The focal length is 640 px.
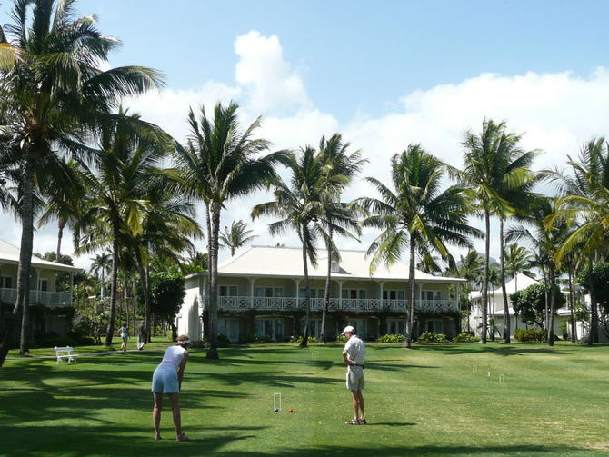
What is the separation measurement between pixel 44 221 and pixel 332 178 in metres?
17.0

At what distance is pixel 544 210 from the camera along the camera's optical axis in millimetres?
42388

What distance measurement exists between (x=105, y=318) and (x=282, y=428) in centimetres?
4477

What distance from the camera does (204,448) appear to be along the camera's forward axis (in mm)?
8765

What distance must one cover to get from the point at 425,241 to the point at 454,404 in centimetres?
2516

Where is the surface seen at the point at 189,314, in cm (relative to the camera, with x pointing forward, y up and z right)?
(5149, -696, -927)

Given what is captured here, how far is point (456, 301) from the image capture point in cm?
5021

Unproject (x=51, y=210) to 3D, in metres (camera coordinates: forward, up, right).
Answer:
(27.72, 0.78, -10.95)

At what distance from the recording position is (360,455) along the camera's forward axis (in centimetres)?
841

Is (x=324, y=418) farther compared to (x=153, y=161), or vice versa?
(x=153, y=161)

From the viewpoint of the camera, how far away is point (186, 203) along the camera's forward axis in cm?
3889

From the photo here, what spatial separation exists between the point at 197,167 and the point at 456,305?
2887 centimetres

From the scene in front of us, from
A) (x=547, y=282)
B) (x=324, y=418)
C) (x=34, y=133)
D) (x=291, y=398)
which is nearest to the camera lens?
(x=324, y=418)

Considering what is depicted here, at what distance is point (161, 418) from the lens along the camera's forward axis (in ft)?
37.4

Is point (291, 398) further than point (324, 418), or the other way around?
point (291, 398)

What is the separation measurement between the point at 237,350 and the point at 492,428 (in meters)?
25.9

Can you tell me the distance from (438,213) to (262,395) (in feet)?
81.6

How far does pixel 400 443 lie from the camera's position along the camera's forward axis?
933 cm

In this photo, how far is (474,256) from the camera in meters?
76.9

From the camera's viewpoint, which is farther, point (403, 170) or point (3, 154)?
point (403, 170)

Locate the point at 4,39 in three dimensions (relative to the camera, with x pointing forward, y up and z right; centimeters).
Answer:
(2184, 637, -1013)

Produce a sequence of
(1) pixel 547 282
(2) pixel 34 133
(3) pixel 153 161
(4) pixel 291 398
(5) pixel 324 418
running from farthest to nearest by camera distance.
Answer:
(1) pixel 547 282 → (3) pixel 153 161 → (2) pixel 34 133 → (4) pixel 291 398 → (5) pixel 324 418

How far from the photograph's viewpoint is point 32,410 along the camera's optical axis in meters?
12.0
